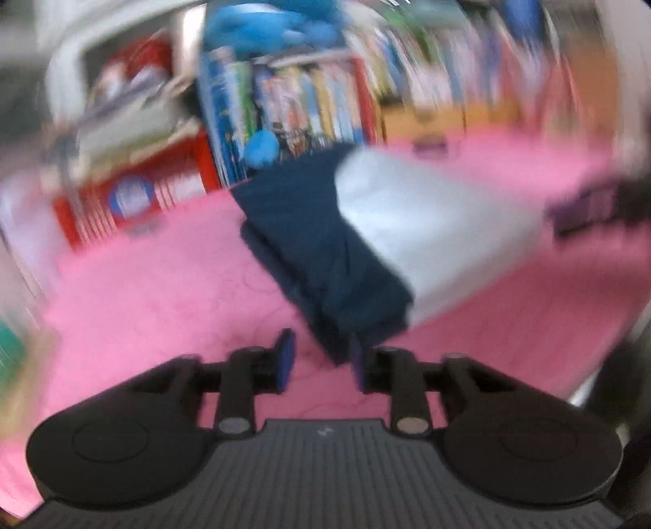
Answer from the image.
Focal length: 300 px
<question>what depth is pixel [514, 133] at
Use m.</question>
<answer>0.697</answer>
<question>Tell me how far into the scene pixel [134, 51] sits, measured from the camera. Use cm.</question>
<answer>38.0</answer>
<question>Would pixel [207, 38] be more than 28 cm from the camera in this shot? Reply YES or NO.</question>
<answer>YES</answer>
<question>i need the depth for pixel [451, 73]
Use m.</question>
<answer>0.620</answer>
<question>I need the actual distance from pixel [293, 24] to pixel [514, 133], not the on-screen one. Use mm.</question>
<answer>661</answer>
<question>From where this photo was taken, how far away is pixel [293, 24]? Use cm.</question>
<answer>48.3</answer>
